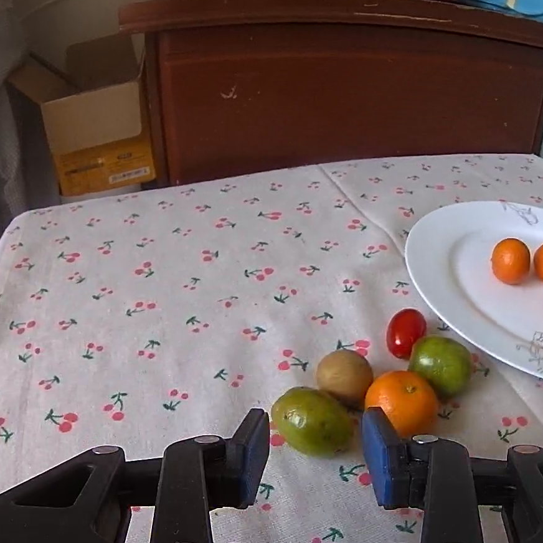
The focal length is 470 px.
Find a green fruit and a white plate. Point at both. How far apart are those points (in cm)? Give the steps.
Green fruit: at (312, 420), depth ≈ 18.8 cm
White plate: at (520, 324), depth ≈ 26.0 cm
Offset across the image ≈ 12.8 cm
Depth offset = 26.0 − 18.8 = 7.2 cm
Total distance = √(offset across the image² + depth offset²) = √(12.8² + 7.2²) = 14.7 cm
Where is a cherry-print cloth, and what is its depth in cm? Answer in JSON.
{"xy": [136, 322], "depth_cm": 25.4}
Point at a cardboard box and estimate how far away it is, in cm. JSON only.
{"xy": [94, 111], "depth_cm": 46.0}
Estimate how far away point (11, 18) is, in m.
0.422
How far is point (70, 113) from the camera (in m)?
0.454
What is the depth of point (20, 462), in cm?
17.5
